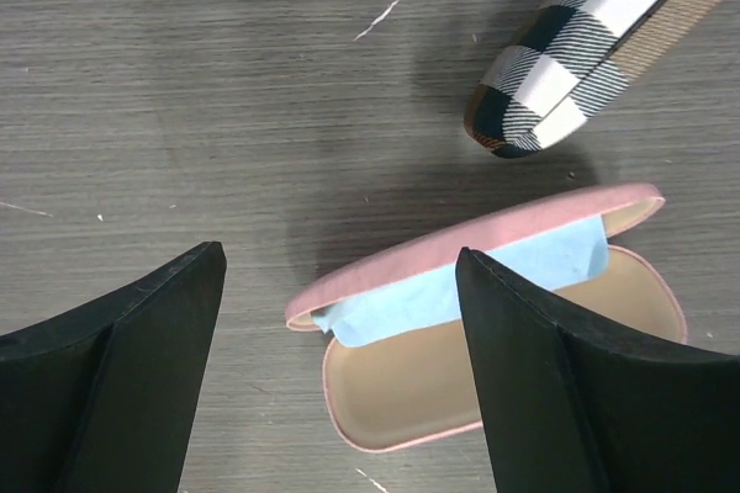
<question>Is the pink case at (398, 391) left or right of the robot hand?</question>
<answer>right</answer>
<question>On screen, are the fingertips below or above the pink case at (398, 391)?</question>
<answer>above</answer>
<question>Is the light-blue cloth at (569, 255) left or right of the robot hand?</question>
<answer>right</answer>
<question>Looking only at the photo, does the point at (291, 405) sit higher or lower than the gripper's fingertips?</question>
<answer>lower</answer>
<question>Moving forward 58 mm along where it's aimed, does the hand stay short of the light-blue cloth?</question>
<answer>no</answer>
